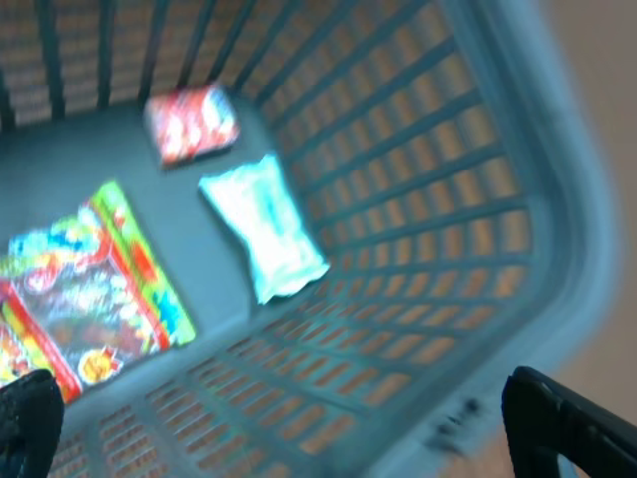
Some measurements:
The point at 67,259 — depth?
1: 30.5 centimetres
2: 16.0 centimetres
1
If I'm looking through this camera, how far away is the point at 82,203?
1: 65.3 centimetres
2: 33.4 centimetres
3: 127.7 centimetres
2
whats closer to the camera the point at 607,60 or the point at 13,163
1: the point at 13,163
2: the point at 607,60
1
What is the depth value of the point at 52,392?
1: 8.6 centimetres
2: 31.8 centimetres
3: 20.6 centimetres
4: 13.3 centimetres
1
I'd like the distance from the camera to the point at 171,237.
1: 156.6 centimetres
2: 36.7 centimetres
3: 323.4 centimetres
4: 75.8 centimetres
2
